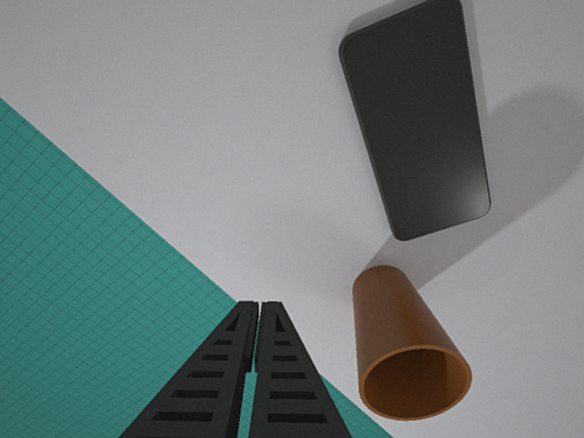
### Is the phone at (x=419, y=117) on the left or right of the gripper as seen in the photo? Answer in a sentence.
Compared with the jaws, the phone at (x=419, y=117) is off to the right.

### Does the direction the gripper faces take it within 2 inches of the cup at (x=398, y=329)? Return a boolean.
False

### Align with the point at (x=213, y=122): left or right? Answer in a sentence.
To center on the point at (x=213, y=122), the arm must translate left.

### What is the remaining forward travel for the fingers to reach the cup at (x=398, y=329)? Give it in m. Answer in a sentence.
Measured along the approach axis, the fingertips are short of the cup at (x=398, y=329) by 0.088 metres.

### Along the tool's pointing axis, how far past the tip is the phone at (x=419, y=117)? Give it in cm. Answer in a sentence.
The fingertips would draw even with the phone at (x=419, y=117) after a forward move of 15.8 centimetres.

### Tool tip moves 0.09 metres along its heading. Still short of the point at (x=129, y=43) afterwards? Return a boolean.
True

